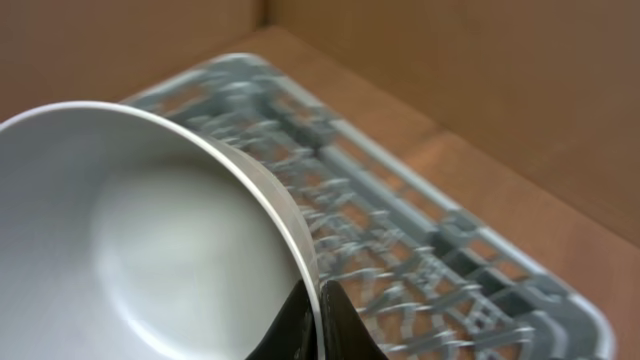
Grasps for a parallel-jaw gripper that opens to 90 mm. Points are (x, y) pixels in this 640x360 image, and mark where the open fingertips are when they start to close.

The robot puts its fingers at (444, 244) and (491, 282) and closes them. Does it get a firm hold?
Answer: No

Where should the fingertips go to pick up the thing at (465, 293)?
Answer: [[448, 281], [470, 313]]

